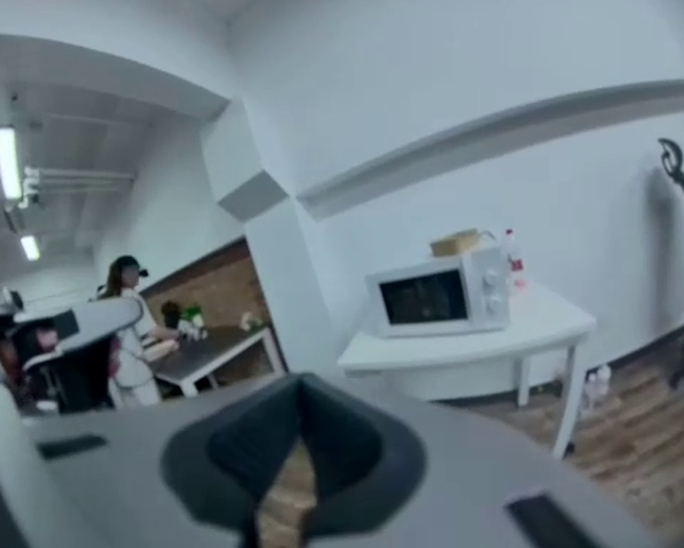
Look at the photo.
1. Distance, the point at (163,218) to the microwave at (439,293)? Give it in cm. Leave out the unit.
246.0
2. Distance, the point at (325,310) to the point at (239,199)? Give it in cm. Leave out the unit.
80.2
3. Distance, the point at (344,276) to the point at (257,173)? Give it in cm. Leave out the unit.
74.3
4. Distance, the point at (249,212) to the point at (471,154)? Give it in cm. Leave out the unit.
124.4
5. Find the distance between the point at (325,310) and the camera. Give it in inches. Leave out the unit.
46.3
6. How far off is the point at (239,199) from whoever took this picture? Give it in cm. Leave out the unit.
111.8
